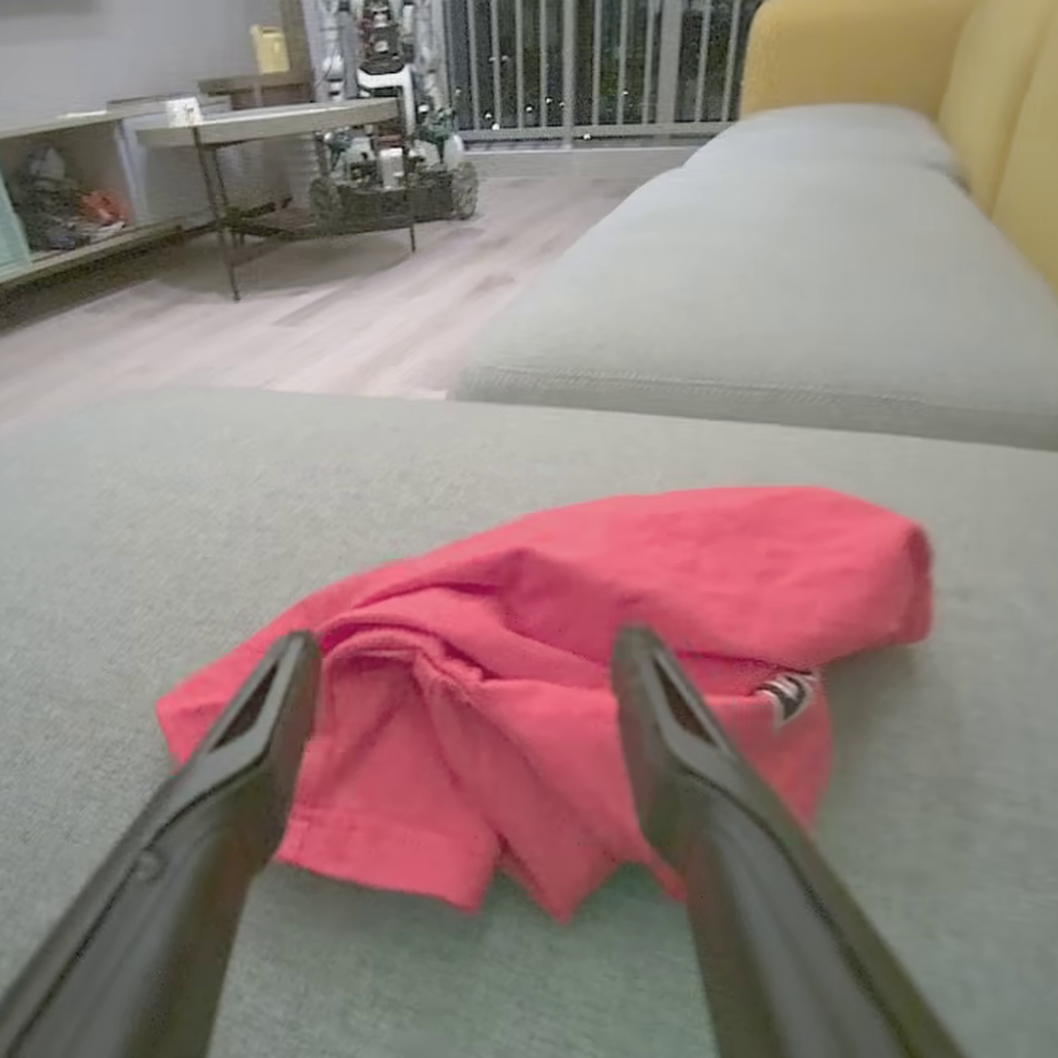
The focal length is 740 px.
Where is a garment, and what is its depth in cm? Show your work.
Location: (570, 645)
Edges: (520, 518), (597, 888)
Size in pixels = sqrt((597 - 520)^2 + (888 - 518)^2) = 378 px
Physical size ≈ 10.0 cm
Distance = focal length * physical size / size in pixels = 740 * 10.0 / 378 = 19.6 cm
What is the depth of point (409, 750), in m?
0.201
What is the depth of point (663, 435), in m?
0.411
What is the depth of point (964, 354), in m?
0.539
